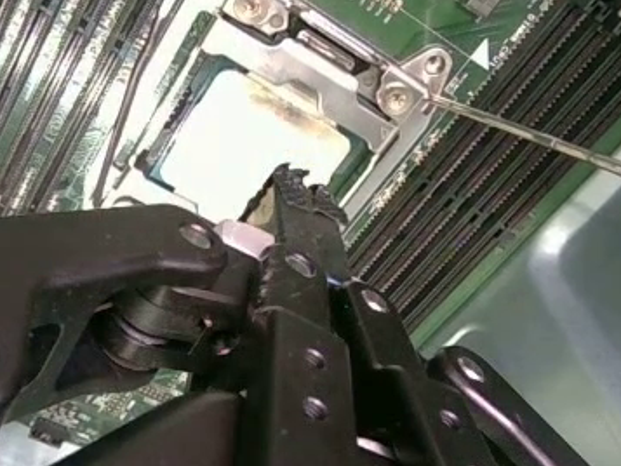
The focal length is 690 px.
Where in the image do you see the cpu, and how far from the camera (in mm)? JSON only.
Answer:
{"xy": [230, 141], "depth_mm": 190}

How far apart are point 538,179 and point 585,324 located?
45 millimetres

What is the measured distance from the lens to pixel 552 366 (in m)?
0.20

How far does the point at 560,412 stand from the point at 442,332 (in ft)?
0.19

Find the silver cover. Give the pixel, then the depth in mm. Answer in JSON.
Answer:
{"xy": [324, 51], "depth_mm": 183}

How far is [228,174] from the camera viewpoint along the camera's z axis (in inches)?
7.70

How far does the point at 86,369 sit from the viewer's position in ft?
0.33

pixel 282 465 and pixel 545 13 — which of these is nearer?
pixel 282 465

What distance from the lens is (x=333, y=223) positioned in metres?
0.15

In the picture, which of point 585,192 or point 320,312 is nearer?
point 320,312

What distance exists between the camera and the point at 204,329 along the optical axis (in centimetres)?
11.0

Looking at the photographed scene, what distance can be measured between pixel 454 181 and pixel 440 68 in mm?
35

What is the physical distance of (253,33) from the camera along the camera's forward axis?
0.585 ft

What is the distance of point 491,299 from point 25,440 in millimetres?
190

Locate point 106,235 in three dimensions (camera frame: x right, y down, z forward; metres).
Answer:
(-0.030, 0.000, 0.098)

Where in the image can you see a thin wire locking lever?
(527,134)

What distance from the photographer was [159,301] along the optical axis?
0.341 feet

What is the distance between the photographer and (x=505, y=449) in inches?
4.28

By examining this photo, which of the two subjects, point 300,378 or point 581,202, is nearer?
point 300,378

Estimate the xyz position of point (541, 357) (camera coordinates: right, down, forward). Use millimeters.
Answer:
(65, 35, 201)
